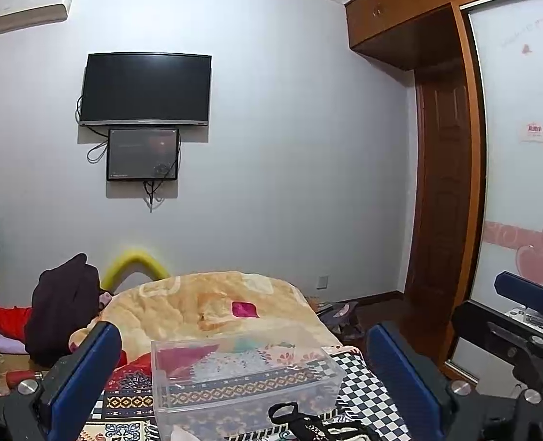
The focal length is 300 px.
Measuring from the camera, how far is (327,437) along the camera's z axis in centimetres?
25.3

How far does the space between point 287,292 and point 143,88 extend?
4.235 ft

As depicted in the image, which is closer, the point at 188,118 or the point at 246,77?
the point at 188,118

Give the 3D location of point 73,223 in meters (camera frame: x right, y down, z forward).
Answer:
(-1.108, -0.001, 1.404)

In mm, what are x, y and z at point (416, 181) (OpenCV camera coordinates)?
(1241, -345, 2324)

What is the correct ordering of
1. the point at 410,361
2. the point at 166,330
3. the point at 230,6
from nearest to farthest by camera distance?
the point at 410,361
the point at 166,330
the point at 230,6

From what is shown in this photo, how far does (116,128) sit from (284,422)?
156.7 centimetres

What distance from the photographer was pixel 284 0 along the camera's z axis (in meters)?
1.73

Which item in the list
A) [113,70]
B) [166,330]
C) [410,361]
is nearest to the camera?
[410,361]

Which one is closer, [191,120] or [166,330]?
[166,330]

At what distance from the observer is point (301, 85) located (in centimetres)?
186.1

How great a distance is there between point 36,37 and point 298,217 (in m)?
2.12

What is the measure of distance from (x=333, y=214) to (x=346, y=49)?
1.29m

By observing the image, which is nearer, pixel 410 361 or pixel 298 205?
pixel 410 361

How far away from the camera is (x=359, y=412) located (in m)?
0.36

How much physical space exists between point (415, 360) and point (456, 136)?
2367 mm

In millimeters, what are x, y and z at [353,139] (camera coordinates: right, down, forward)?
(606, -601, 2081)

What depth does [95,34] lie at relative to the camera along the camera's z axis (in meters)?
1.29

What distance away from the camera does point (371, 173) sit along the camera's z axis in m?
2.19

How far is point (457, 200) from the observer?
75.14 inches

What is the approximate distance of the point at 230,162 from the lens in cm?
174.2

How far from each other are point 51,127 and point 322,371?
1.74 meters

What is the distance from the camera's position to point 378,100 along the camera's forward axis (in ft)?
7.04
